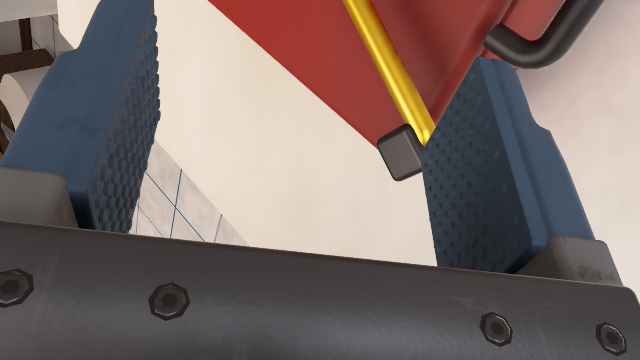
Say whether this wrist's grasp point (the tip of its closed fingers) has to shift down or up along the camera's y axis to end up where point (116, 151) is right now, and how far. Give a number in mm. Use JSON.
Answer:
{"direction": "down", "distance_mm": 18}

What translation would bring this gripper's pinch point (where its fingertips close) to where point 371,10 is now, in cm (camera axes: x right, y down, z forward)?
(2.3, -4.1, 6.5)

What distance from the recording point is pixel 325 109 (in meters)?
0.366

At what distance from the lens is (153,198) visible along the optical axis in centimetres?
256.6

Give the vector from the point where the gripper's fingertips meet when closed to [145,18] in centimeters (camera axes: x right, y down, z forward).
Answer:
(-3.2, -0.9, -2.6)

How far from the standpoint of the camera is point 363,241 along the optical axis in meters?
0.386

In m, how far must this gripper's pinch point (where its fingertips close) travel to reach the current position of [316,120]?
0.248

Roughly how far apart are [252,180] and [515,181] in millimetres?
377

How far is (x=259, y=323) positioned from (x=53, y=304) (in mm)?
24

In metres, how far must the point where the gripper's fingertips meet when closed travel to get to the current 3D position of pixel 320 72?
0.127

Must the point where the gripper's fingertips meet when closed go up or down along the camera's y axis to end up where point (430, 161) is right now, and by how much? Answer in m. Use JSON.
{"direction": "down", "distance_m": 0.018}

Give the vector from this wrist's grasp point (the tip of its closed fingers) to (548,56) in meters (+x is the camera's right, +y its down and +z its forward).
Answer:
(0.078, -0.017, 0.038)

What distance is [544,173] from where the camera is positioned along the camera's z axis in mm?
99

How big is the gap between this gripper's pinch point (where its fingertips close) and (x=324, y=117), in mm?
241

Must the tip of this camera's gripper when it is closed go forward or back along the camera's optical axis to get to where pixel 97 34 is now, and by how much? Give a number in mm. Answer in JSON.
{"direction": "back", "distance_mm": 33}

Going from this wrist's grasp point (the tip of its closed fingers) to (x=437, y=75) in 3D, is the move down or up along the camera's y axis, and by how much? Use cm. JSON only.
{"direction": "up", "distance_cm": 1.9}

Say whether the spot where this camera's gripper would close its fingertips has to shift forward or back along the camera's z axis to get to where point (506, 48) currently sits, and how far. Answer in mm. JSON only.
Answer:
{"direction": "forward", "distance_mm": 46}

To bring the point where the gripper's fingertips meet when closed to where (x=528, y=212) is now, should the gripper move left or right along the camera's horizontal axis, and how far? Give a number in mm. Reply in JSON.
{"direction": "right", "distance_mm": 41}

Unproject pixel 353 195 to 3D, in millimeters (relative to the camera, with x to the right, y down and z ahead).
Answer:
(25, 11, 376)

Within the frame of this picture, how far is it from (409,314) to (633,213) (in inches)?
8.90
